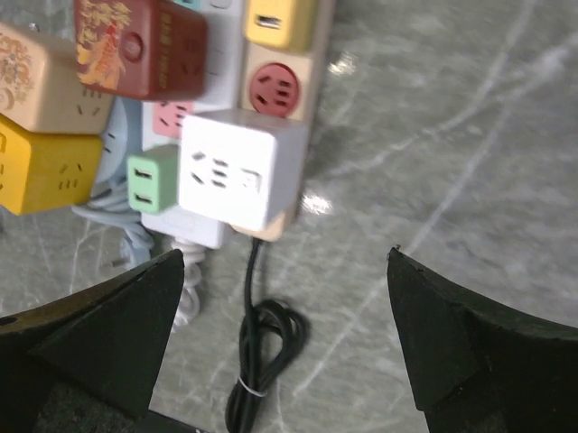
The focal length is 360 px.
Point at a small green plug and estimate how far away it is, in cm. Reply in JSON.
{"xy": [152, 185], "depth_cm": 23.6}
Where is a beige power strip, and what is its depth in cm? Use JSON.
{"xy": [316, 54], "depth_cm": 23.3}
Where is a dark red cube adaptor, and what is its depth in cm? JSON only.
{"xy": [140, 45], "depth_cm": 19.2}
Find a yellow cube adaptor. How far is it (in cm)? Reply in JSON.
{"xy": [45, 167], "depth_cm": 24.9}
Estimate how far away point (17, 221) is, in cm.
40.3
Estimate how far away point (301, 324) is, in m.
0.325
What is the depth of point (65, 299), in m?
0.092
